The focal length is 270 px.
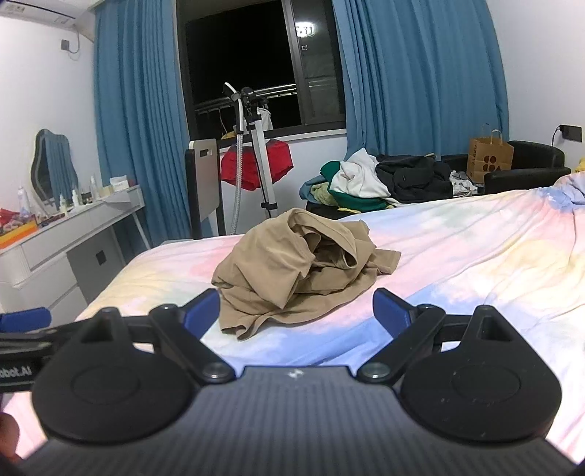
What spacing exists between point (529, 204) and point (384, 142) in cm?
117.0

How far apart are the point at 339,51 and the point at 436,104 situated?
773mm

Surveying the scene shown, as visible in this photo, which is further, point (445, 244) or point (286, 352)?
point (445, 244)

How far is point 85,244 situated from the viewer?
1558mm

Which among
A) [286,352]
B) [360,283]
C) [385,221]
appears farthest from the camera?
[385,221]

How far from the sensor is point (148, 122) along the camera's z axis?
65.45 inches

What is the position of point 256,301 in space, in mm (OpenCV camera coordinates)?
(-66, 117, 416)

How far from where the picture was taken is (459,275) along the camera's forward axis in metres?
0.413

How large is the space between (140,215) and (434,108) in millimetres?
2304

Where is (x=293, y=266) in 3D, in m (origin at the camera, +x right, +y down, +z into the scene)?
(-0.006, 0.059, 0.412)

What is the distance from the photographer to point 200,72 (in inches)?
71.24

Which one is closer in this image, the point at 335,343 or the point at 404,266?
the point at 335,343

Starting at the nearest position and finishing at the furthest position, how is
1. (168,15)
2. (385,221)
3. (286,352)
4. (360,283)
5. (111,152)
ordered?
(286,352), (360,283), (385,221), (168,15), (111,152)

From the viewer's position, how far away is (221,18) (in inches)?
63.68

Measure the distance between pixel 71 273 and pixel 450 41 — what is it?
9.028 ft

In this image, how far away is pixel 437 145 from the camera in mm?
1607

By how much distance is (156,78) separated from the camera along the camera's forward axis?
60.50 inches

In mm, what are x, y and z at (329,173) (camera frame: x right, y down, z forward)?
(186, -317, 1565)

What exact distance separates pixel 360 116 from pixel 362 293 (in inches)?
55.17

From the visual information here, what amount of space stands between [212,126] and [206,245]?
1.797 meters

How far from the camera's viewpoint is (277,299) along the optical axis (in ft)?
1.290

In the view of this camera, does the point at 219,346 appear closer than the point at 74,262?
Yes

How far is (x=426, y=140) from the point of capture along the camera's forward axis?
1.626 metres
